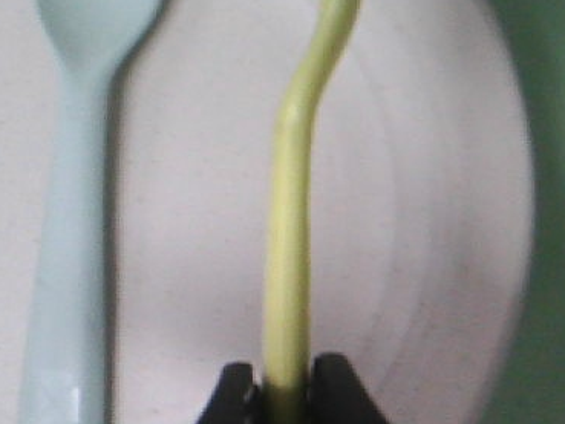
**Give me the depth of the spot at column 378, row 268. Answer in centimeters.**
Around 18.2 centimeters.

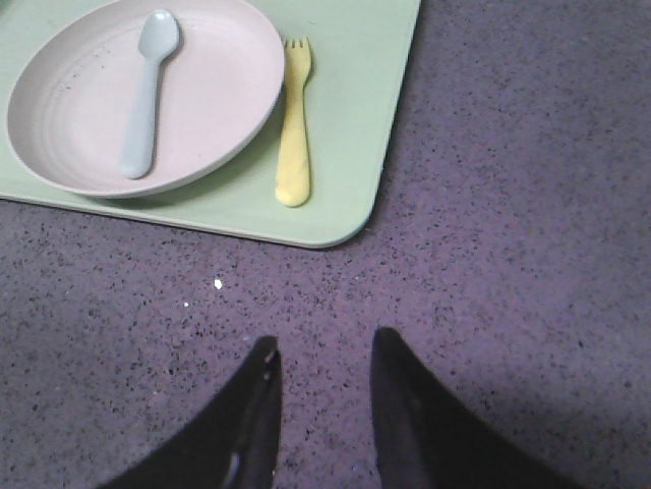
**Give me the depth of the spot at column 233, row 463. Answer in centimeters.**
Around 6.6 centimeters.

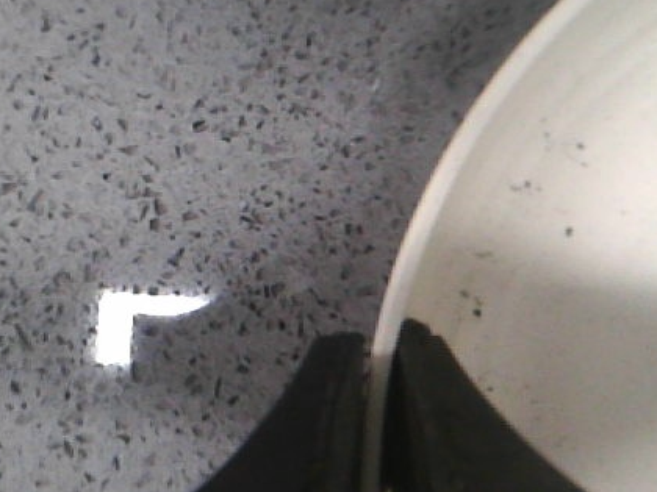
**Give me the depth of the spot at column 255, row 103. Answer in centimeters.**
Around 15.3 centimeters.

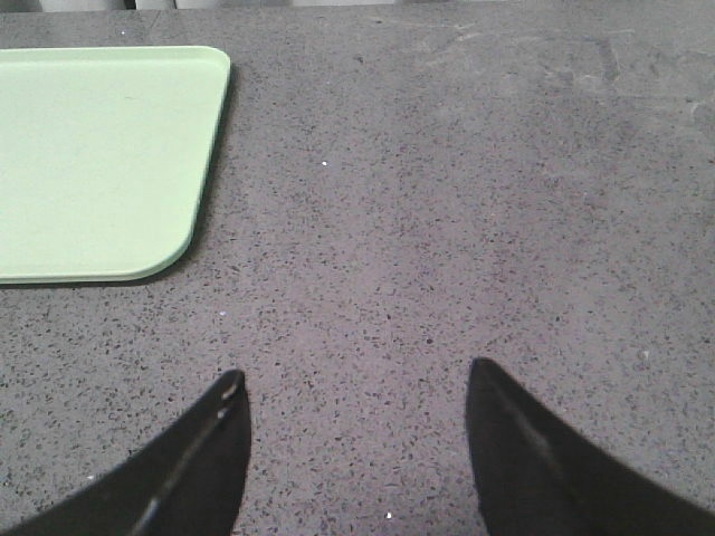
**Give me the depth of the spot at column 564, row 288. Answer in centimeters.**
Around 32.2 centimeters.

